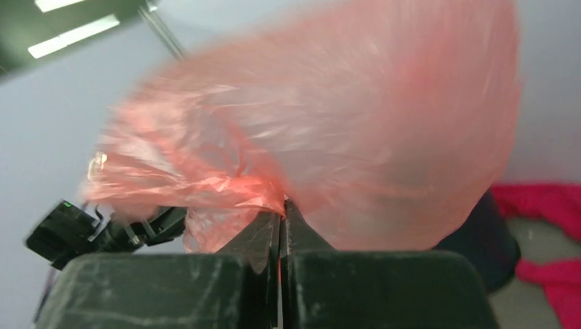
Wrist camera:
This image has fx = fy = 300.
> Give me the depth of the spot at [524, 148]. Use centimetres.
67.4 centimeters.
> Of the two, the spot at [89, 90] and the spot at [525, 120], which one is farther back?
The spot at [89, 90].
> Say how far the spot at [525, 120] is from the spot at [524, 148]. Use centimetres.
7.8 centimeters.
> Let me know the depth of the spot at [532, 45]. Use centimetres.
54.2 centimeters.
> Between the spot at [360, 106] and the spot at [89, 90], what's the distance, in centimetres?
87.6 centimeters.
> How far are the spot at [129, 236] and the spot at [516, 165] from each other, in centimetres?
83.0 centimeters.
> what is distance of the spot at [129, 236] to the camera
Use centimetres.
36.7 centimeters.
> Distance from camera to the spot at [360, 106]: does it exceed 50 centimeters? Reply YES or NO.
NO.
